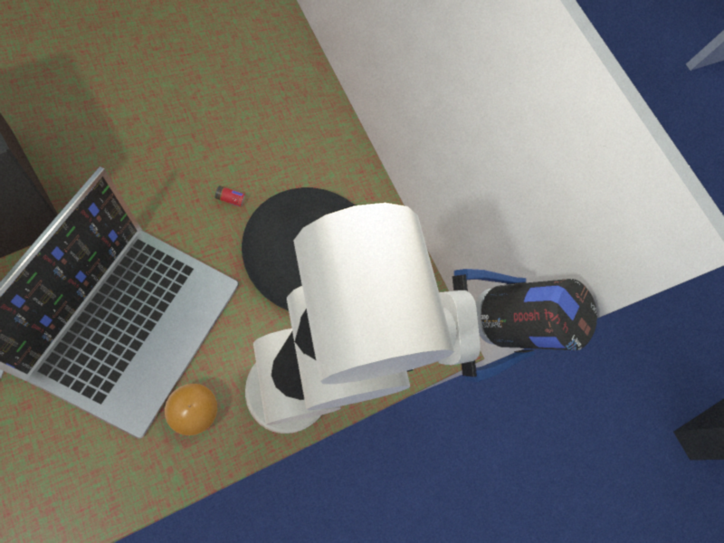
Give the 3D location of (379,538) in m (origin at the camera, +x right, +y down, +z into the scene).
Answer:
(0.049, 0.737, 1.435)

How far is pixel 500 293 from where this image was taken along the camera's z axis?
2.284 ft

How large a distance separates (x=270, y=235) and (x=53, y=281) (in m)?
0.364

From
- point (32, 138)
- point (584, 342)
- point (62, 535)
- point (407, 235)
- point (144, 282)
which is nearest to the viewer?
point (407, 235)

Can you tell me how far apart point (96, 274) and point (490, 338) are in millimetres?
634

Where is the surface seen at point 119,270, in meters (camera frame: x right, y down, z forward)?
(-0.416, -0.002, 0.892)

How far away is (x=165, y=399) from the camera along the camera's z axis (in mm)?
838

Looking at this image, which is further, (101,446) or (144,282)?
(144,282)

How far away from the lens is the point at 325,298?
383 millimetres

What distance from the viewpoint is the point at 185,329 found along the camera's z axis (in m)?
0.883

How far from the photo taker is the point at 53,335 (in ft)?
2.687

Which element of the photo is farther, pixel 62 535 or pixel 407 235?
pixel 62 535

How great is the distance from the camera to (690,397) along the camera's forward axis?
1.813 meters

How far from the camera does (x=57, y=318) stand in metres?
0.809

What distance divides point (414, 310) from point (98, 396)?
65.6 centimetres

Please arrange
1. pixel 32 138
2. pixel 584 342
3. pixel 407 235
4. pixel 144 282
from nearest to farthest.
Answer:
pixel 407 235, pixel 584 342, pixel 144 282, pixel 32 138

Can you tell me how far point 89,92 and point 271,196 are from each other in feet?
1.345

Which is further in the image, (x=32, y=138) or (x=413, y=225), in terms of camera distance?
(x=32, y=138)

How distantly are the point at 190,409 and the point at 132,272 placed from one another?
270 millimetres

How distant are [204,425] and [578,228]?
61.0 cm

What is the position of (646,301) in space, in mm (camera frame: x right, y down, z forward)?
(1045, 111, 1913)

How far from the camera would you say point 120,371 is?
2.749ft

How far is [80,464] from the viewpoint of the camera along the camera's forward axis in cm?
79.1
